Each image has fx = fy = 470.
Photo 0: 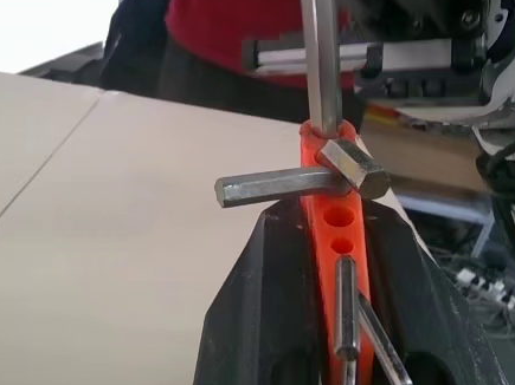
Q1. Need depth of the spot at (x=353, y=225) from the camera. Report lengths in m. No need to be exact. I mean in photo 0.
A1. Estimated at 0.07 m.

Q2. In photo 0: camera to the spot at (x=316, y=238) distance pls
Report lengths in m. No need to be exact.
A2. 0.07 m.

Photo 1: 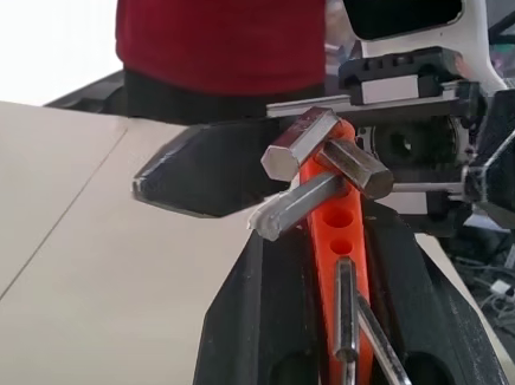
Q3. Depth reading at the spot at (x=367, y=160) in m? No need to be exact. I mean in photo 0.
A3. Its depth is about 0.08 m.

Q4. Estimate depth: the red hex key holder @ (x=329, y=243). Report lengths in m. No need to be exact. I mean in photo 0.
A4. It's 0.07 m away.

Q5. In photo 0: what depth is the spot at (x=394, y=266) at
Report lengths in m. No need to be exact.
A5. The spot at (x=394, y=266) sits about 0.07 m away.

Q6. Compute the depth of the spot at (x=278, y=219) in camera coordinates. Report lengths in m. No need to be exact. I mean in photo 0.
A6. Looks like 0.08 m.

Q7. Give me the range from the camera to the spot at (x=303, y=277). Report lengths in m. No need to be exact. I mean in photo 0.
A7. Roughly 0.07 m from the viewpoint.

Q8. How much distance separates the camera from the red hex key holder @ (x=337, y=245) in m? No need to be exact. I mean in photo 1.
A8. It's 0.07 m away.

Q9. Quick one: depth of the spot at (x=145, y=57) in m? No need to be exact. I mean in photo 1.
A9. About 0.84 m from the camera.

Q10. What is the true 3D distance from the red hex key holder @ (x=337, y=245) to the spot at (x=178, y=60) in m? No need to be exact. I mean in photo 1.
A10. I'd say 0.81 m.

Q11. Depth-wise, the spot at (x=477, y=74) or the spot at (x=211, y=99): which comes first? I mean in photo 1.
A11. The spot at (x=477, y=74), it seems.

